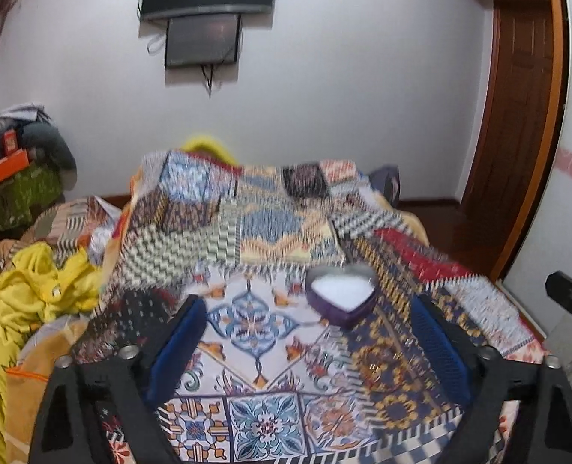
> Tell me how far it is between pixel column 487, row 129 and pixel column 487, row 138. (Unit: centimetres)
7.6 cm
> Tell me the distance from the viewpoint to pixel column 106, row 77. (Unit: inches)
41.8 in
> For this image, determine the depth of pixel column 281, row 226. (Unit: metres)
0.484 m
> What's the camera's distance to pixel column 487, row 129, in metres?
1.520 m
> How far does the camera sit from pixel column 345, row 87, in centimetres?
139.2 cm
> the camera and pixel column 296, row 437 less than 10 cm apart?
No
